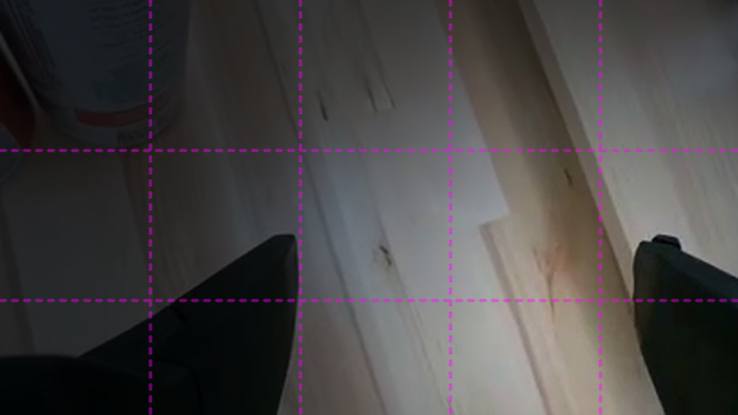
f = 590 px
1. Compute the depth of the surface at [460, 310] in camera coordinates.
286 mm.
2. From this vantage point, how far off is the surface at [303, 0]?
299 mm.
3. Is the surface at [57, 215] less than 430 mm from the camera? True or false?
True.
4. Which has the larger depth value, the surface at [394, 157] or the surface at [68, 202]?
The surface at [394, 157].
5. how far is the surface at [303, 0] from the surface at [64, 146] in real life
131 mm.
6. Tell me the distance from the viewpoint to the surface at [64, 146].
251 mm.
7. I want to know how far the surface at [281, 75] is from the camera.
286 mm.
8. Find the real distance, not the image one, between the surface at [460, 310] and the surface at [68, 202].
177 mm.
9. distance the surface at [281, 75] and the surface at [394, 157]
68 mm.
